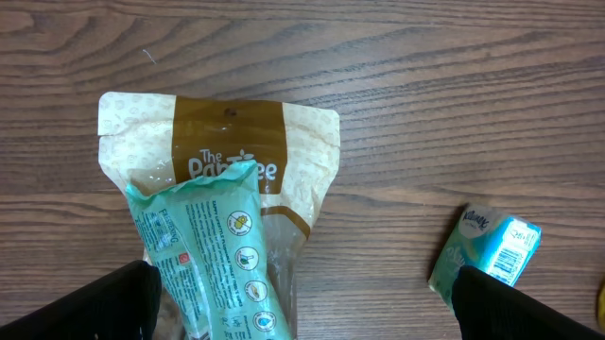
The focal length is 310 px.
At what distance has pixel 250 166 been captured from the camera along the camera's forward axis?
16.1 centimetres

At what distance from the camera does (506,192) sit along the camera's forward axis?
0.244m

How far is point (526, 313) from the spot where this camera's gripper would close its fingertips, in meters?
0.057

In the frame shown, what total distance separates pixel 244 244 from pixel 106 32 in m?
0.177

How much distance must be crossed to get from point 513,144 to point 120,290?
274 mm

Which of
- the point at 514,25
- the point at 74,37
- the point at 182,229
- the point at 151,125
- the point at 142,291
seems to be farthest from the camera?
the point at 514,25

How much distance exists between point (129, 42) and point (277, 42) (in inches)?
4.01

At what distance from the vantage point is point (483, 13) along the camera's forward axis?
0.230m

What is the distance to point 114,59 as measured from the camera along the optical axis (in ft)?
0.691

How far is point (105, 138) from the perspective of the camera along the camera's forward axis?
0.595 ft

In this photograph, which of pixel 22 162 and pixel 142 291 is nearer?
pixel 142 291

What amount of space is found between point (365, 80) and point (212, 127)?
0.380 feet

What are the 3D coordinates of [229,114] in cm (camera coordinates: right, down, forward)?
(-4.8, -3.6, 19.7)

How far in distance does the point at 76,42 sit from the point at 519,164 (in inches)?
13.40

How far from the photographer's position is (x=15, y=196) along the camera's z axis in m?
0.213

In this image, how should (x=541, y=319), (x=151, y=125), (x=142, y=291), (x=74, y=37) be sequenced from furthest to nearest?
1. (x=74, y=37)
2. (x=151, y=125)
3. (x=142, y=291)
4. (x=541, y=319)

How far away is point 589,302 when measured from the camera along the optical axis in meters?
0.260

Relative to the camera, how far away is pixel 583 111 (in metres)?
0.244

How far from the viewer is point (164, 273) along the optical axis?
173mm

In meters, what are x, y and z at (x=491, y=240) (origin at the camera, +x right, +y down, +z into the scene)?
(0.120, 0.045, 0.196)

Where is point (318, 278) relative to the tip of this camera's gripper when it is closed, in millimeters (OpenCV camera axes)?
(12, 50, 142)

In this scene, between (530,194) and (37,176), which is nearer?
(37,176)

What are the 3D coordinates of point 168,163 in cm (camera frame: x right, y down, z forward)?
(-8.0, -0.4, 18.1)

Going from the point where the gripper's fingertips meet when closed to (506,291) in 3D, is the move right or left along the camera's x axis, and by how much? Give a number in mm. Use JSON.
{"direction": "right", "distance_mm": 51}

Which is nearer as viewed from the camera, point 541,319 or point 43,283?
point 541,319

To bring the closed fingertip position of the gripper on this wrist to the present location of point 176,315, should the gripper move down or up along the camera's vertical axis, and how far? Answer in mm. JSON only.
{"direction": "down", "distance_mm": 51}

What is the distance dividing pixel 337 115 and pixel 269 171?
0.073 metres
